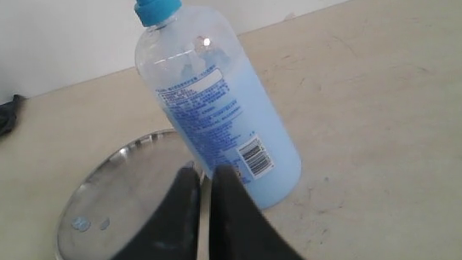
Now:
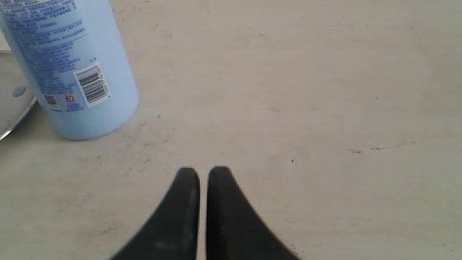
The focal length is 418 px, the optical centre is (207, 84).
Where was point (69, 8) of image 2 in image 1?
[223, 92]
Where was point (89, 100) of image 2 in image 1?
[255, 172]
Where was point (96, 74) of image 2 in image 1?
[257, 146]
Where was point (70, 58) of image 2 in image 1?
[231, 136]
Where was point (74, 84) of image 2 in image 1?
[238, 160]
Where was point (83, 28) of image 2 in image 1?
[239, 106]
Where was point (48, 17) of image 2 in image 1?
[207, 103]
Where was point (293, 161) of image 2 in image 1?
out of view
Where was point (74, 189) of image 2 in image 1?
out of view
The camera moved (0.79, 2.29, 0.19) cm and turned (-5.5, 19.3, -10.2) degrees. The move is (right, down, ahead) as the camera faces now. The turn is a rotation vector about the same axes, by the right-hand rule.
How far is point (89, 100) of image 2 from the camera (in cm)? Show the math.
Match in image 1: (255, 172)
Lens distortion: small
With the camera's turn undone = (255, 172) rotated by (5.5, -19.3, 10.2) degrees = (100, 127)
Shift in y = 127 - 100 = 27 px
Pixels from centre = 127 - 84 = 43 px
Depth = (focal length * move down - pixels from centre * move ahead) / shift = (418 * 2.29 - 43 * 0.19) / 27 = (957.22 - 8.17) / 27 = 949.05 / 27 = 35.1 cm
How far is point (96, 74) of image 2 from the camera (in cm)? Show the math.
Match in image 1: (257, 146)
Lens distortion: small
With the camera's turn undone = (257, 146) rotated by (5.5, -19.3, 10.2) degrees = (107, 101)
Shift in y = 101 - 74 = 27 px
Pixels from centre = 101 - 84 = 17 px
Depth = (focal length * move down - pixels from centre * move ahead) / shift = (418 * 2.29 - 17 * 0.19) / 27 = (957.22 - 3.23) / 27 = 953.99 / 27 = 35.3 cm
